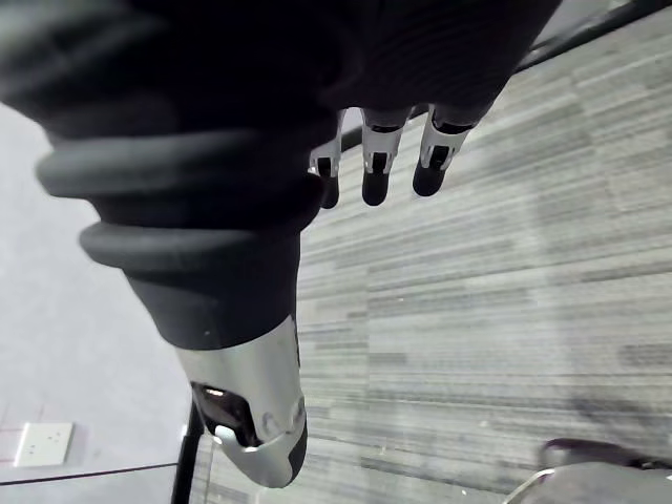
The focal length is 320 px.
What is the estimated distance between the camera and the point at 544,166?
0.659 m

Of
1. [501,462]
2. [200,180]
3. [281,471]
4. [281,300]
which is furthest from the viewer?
[501,462]

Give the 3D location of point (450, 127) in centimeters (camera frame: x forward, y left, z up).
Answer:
(12.2, -4.7, 5.2)

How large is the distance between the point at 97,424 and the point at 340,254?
0.729m

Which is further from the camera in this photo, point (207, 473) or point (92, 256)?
point (207, 473)

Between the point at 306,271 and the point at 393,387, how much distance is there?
444mm

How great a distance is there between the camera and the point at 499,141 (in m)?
0.745

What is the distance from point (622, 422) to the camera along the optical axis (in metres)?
0.454

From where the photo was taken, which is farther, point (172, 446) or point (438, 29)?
point (172, 446)

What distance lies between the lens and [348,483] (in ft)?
2.143

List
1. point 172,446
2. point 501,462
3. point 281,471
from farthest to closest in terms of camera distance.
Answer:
point 172,446 → point 501,462 → point 281,471

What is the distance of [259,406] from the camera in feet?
0.242

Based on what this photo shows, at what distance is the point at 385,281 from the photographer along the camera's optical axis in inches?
30.88

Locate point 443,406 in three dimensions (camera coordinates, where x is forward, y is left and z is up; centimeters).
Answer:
(60.1, -21.9, -27.5)

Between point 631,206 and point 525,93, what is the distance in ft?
1.189

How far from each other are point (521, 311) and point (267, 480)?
617mm

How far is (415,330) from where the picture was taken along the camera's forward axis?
27.17 inches

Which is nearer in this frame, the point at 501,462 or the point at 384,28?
the point at 384,28

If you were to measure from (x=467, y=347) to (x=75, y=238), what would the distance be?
0.933 m

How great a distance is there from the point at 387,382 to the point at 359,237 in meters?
0.397

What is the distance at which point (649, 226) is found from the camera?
520 mm

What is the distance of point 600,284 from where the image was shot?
531 mm

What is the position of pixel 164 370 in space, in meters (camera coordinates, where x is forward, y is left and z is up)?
(0.871, 0.455, -0.297)
